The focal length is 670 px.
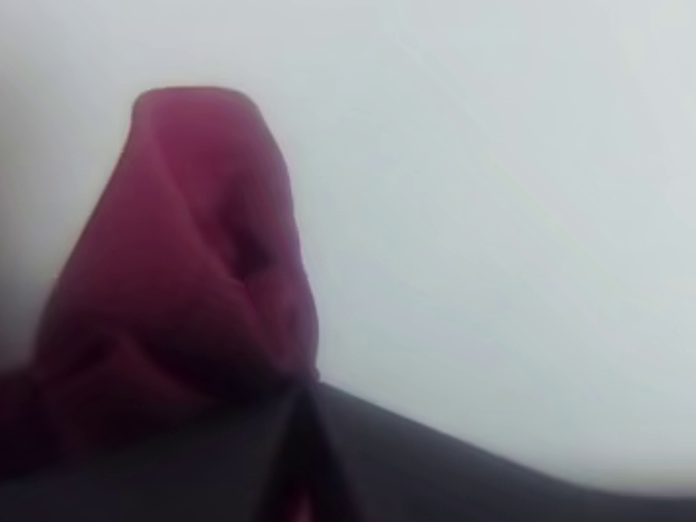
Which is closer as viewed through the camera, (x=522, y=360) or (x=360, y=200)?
(x=360, y=200)

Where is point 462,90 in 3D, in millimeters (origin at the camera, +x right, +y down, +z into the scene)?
(42, -61, 236)

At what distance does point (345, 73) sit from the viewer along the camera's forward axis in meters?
0.233

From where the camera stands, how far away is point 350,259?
27.9 cm

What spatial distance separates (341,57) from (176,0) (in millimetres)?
62

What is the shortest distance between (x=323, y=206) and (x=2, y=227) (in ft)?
0.471

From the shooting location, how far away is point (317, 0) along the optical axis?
218mm

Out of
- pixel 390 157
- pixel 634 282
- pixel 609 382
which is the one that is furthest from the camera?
pixel 609 382

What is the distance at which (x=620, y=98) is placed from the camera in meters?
0.236

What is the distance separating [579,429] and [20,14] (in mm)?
333

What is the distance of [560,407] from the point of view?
332mm

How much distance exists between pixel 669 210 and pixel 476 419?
14.4 cm

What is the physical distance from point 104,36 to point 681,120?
0.734 feet

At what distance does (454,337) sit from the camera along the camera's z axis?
30.4cm

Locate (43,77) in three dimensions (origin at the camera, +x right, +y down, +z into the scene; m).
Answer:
(-0.116, -0.070, 0.233)

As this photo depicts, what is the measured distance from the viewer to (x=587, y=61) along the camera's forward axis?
0.747ft

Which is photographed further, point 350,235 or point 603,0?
point 350,235

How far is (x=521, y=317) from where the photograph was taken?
29.7 centimetres

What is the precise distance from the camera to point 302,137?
0.248 metres

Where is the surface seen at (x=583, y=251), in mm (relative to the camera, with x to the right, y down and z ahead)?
(101, -3, 276)

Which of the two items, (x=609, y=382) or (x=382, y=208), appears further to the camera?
(x=609, y=382)

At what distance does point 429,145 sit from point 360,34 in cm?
5.0

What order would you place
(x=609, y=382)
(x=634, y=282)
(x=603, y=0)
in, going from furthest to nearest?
(x=609, y=382) > (x=634, y=282) > (x=603, y=0)
